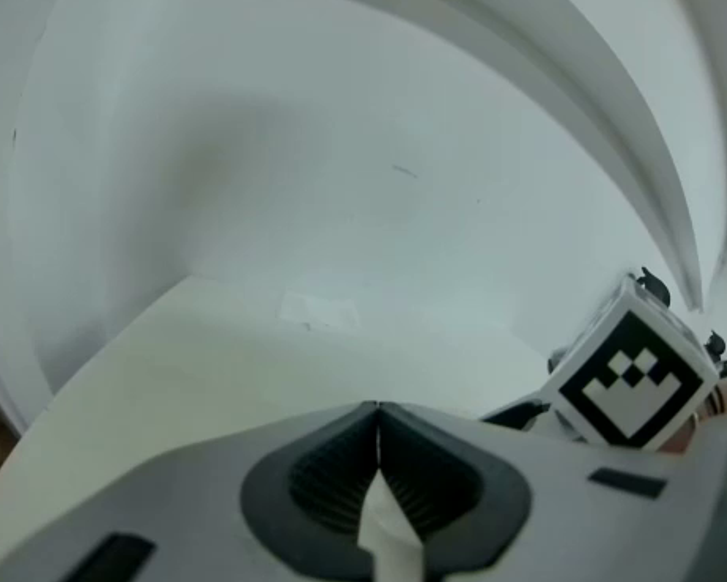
The range offset of the spot at (580,283) beyond the spot at (350,252) is 18cm.
From where the picture was taken, the spot at (490,111) is about 38cm away.
The distance from the camera to the spot at (512,78) exceeds that to the spot at (582,375) by 27cm.
From where the picture was taken, the spot at (337,204) is about 40cm away.
The spot at (443,108) is at a depth of 36cm.
